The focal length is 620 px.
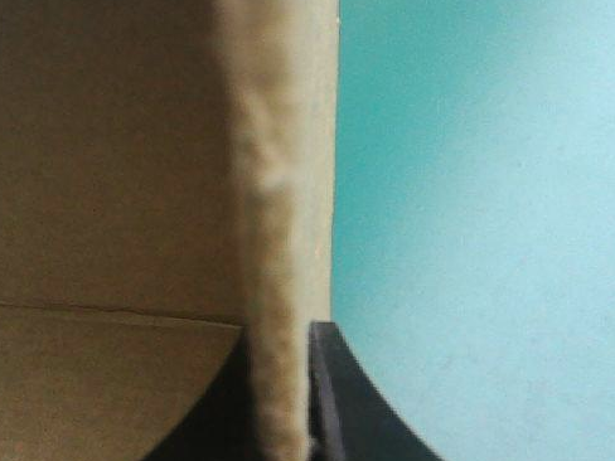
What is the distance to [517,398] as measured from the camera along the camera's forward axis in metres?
0.21

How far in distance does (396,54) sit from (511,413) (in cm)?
16.8

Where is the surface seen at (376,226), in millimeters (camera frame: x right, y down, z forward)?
(27, -2, 249)

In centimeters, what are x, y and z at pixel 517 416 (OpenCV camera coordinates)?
(6.8, 6.0, 20.8)

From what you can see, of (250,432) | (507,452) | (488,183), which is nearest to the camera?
(250,432)

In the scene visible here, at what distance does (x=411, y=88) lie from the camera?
0.28 metres

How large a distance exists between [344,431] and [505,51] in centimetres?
25.1

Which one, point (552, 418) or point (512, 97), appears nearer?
point (552, 418)

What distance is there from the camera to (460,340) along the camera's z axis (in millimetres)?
224

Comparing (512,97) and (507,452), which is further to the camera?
(512,97)

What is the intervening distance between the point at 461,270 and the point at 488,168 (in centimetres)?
4.9

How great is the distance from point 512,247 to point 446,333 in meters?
0.04

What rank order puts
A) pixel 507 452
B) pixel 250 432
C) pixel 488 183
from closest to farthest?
pixel 250 432
pixel 507 452
pixel 488 183

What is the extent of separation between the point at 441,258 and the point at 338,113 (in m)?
0.08

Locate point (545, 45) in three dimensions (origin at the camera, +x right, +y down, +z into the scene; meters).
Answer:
(0.109, -0.085, 0.291)

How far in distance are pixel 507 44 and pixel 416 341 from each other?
0.15m

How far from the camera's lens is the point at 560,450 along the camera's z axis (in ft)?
0.66

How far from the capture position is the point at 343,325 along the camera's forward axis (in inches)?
9.01

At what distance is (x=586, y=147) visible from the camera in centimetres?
26.1

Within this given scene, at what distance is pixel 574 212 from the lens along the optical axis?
247mm

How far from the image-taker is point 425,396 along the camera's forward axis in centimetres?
21.3

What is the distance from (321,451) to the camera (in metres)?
0.08

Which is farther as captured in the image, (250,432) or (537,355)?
(537,355)
